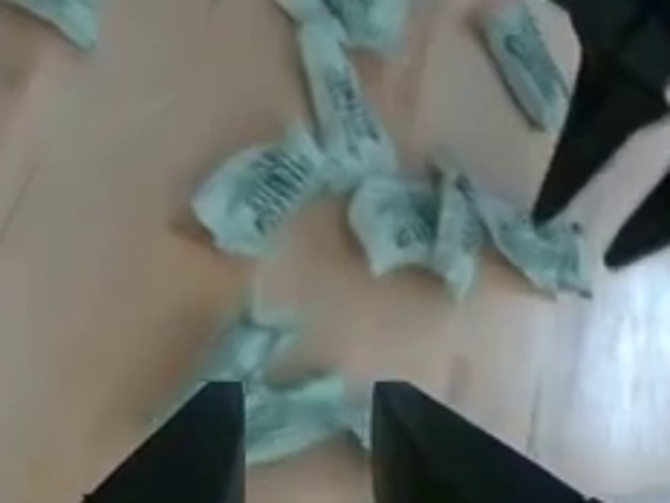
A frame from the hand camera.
Measured from the camera, the farther of the surface at (4, 247) and the surface at (212, 59) is the surface at (212, 59).
The Euclidean distance from the surface at (212, 59) to the surface at (547, 287) measures 16.5 cm.
Along the camera's viewing axis, the surface at (96, 30) is 28.3 cm out.
